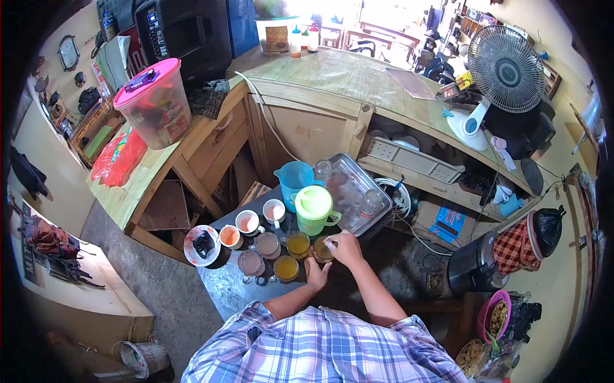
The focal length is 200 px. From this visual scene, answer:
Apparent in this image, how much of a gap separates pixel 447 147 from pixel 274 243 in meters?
1.15

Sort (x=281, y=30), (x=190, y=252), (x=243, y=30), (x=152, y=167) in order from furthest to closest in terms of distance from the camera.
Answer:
(x=243, y=30)
(x=281, y=30)
(x=190, y=252)
(x=152, y=167)

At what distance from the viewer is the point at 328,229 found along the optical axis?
715mm

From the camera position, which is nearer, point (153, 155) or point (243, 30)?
point (153, 155)

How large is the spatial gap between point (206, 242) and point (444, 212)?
1557mm

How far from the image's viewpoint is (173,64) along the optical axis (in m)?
0.41

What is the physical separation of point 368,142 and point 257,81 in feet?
1.97

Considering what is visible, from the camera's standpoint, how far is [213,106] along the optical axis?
65.1 centimetres

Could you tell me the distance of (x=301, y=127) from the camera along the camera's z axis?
95.7 centimetres

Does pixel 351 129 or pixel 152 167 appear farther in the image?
pixel 351 129

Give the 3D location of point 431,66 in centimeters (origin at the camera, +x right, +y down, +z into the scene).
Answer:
(216.4, -217.2, 256.0)

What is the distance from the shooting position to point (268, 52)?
93.2cm

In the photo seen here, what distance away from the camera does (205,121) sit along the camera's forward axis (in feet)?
2.09

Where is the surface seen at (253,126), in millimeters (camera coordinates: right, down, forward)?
(-316, -330, 1015)

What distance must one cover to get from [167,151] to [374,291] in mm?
745

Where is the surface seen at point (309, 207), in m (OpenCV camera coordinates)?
(-0.005, 0.060, 0.562)

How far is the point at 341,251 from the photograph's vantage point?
1.665ft

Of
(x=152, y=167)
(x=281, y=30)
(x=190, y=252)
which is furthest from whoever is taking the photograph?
(x=281, y=30)

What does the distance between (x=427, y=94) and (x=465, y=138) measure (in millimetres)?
346

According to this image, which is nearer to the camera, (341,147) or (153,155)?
(153,155)

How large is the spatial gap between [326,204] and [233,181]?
672 mm

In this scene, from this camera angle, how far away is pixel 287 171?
67.0 cm

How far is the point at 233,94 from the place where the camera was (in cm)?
74.2
